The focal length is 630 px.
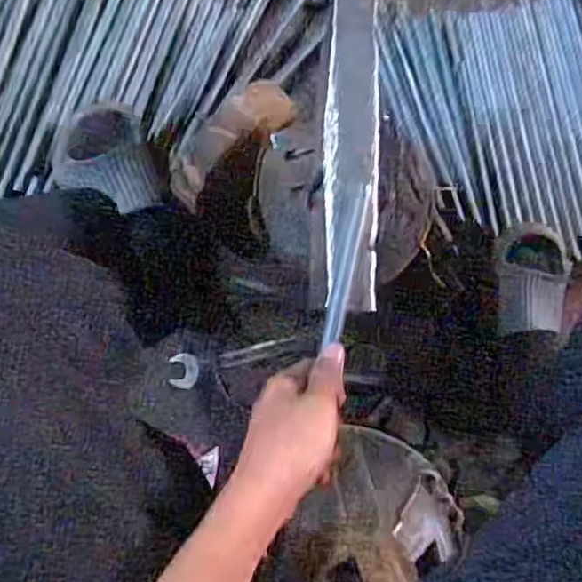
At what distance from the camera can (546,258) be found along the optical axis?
2.590 ft

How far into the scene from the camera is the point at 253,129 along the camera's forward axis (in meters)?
0.724

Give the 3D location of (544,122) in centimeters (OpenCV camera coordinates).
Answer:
(34.2, -22.8, 82.2)

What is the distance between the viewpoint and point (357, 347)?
33.69 inches

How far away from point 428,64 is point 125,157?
41.3 centimetres

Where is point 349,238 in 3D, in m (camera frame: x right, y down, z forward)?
(0.048, -0.042, 0.503)

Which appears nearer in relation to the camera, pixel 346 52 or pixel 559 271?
pixel 346 52

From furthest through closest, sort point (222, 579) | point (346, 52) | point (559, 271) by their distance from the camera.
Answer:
point (559, 271), point (346, 52), point (222, 579)

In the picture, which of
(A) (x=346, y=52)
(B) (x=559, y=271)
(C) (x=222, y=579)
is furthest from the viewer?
(B) (x=559, y=271)

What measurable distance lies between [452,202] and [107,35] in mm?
494

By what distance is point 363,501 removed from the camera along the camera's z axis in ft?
2.382

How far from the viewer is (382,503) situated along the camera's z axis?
73.3cm

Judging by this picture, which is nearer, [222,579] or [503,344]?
[222,579]

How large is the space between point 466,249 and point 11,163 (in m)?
0.578

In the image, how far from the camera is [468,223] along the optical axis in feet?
2.613

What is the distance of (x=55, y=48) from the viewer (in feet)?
2.709

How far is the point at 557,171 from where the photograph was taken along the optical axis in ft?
2.686

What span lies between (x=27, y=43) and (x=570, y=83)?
2.375ft

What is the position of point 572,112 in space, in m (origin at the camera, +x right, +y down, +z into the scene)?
(0.389, -0.246, 0.836)

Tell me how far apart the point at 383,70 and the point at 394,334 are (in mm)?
356

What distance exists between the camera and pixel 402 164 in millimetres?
823

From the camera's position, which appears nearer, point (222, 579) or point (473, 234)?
point (222, 579)

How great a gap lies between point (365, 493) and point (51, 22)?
2.309 ft
